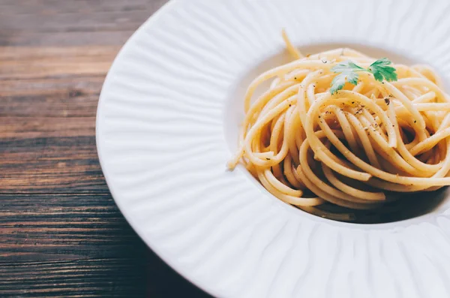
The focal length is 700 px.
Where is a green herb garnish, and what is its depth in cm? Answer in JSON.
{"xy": [353, 75], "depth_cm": 35.3}
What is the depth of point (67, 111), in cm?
43.6
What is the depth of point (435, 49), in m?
0.411
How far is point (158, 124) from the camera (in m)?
0.363
